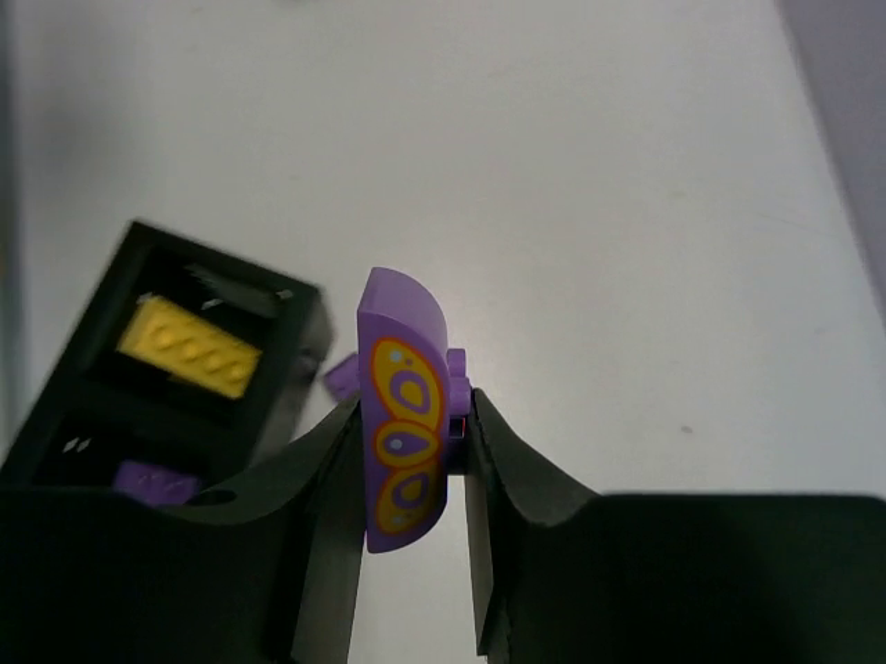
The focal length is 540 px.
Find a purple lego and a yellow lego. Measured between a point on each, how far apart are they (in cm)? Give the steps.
Purple lego: pixel (155, 484), depth ≈ 31.6 cm
Yellow lego: pixel (168, 338), depth ≈ 29.9 cm
Difference in the image plane ≈ 8.8 cm
Depth difference = 31.6 - 29.9 = 1.7 cm
Distance = √(difference in the image plane² + depth difference²) = √(8.8² + 1.7²) = 9.0 cm
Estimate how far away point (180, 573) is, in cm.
4.3
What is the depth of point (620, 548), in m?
0.032
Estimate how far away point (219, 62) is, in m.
0.448
